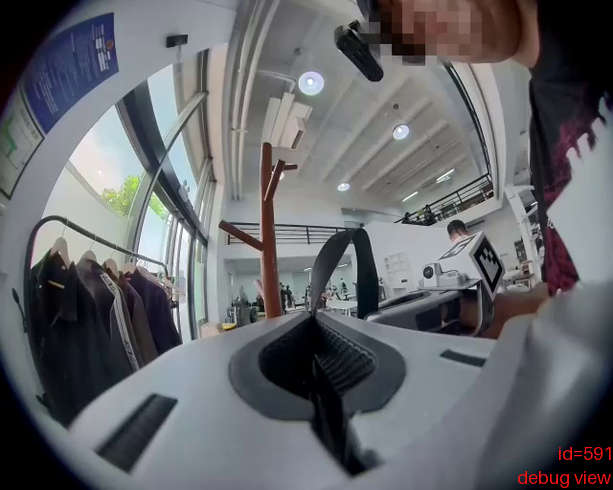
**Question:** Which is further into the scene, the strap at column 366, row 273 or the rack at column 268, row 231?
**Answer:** the rack

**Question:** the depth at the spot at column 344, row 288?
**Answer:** 5.55 m

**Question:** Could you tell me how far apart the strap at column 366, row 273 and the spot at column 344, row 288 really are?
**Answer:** 5.85 m

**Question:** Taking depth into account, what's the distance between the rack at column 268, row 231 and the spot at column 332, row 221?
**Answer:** 6.00 m

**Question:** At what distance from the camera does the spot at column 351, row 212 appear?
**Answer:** 6.81 m

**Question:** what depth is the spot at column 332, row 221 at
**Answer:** 6.11 m

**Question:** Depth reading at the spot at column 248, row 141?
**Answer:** 3.59 m

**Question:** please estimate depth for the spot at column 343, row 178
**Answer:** 6.19 m

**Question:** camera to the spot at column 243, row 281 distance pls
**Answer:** 4.65 m

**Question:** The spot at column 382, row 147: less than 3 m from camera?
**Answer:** nope

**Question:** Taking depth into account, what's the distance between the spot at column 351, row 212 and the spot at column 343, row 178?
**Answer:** 1.69 m

